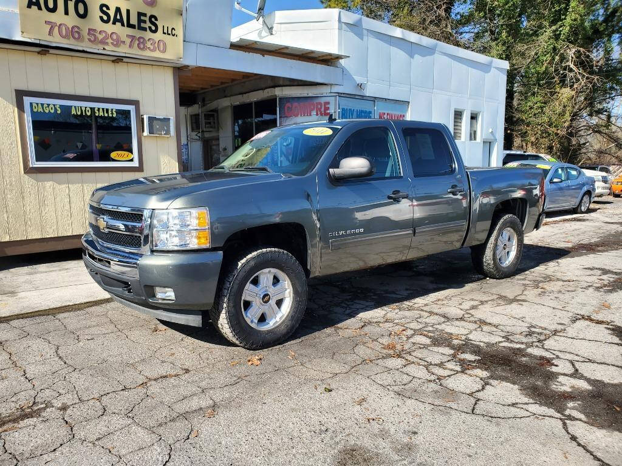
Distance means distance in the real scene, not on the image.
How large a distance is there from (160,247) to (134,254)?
309mm

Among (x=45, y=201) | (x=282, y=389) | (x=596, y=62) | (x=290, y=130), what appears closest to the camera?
(x=282, y=389)

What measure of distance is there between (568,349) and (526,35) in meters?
26.3

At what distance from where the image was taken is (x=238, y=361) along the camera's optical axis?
157 inches

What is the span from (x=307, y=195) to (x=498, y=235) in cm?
334

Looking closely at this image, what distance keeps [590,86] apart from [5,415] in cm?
2842

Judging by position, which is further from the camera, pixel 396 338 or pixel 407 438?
pixel 396 338

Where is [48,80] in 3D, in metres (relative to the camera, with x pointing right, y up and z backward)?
(-4.19, 2.44, -7.78)

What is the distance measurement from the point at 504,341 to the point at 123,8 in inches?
299

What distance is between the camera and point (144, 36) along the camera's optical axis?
826 centimetres

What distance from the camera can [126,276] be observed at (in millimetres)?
3924

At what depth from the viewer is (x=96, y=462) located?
2660 millimetres

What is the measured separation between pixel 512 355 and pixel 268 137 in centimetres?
340

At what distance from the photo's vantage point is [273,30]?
1257 cm

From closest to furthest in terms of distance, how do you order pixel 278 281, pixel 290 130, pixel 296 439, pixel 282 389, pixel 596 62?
pixel 296 439 < pixel 282 389 < pixel 278 281 < pixel 290 130 < pixel 596 62

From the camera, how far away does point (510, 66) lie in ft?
85.5

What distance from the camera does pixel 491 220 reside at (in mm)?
6398

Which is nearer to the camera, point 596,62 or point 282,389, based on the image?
point 282,389

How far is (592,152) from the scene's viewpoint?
96.2 feet

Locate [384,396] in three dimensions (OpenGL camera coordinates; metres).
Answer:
(0.51, -1.14, -3.40)

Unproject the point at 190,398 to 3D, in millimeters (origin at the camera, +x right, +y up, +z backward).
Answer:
(-839, -1152, -3383)

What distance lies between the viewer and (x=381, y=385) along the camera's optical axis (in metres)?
3.57

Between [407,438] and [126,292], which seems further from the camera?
[126,292]
